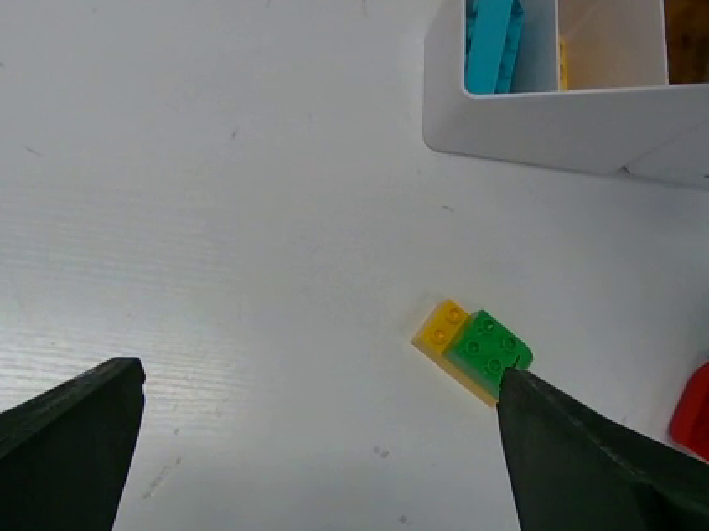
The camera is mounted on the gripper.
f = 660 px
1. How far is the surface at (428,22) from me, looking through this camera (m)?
0.462 m
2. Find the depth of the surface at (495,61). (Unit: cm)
37.6 cm
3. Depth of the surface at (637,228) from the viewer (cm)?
46.0 cm
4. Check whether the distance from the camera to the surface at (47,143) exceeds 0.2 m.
yes
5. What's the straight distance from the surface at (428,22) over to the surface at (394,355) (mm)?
232 mm
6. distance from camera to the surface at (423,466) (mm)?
384 mm
